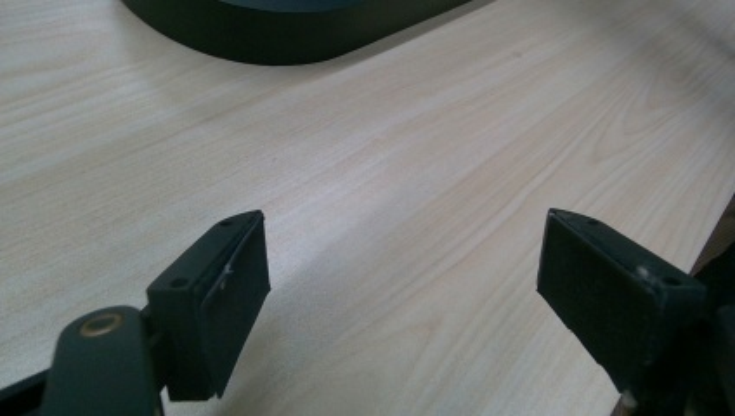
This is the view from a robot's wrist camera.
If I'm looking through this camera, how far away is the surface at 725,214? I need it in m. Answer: Roughly 0.218 metres.
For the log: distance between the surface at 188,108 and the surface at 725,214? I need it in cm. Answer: Roughly 29.3 centimetres.
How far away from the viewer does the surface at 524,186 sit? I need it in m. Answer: Roughly 0.185 metres.
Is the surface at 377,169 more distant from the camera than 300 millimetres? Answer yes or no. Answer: No.
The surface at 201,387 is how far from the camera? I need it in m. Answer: Roughly 0.067 metres.
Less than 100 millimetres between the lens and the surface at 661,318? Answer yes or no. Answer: Yes.
